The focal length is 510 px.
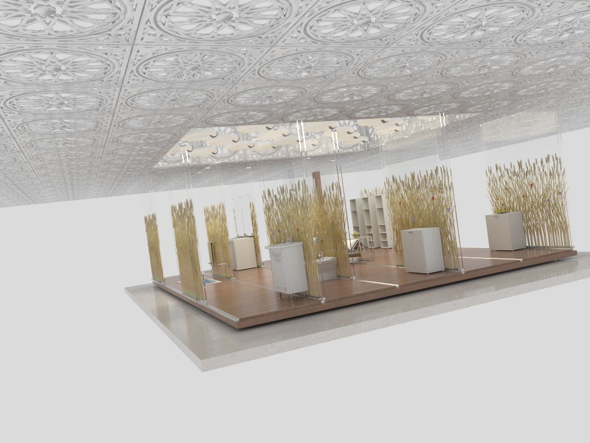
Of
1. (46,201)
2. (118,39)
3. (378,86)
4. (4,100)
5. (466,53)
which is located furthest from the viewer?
(46,201)

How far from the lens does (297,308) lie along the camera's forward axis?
22.8 feet

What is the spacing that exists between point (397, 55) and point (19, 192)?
467 inches

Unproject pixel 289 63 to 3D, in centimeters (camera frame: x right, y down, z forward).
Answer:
(-6, -163, 528)

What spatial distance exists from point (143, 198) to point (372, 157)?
6.39 m

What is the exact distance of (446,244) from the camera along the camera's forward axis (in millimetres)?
8305

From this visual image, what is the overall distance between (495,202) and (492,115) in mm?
1896

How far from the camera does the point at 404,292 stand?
7.85 metres

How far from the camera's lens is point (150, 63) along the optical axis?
4708 mm

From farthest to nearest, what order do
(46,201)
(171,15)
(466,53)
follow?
(46,201)
(466,53)
(171,15)

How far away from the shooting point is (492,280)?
789cm

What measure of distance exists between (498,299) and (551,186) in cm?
334

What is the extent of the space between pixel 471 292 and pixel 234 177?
8460 millimetres

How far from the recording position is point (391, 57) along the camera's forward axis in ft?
18.3

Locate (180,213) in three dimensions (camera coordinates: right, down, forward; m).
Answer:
(-2.01, -0.14, 9.00)

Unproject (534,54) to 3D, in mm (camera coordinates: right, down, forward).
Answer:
(2922, -2031, 6222)

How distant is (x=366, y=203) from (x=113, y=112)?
9.51 metres

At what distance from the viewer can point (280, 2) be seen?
12.3ft

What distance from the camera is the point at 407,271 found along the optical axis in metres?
8.79

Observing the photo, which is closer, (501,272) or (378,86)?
(378,86)

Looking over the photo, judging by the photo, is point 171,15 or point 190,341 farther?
point 190,341

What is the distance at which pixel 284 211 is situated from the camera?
788 cm
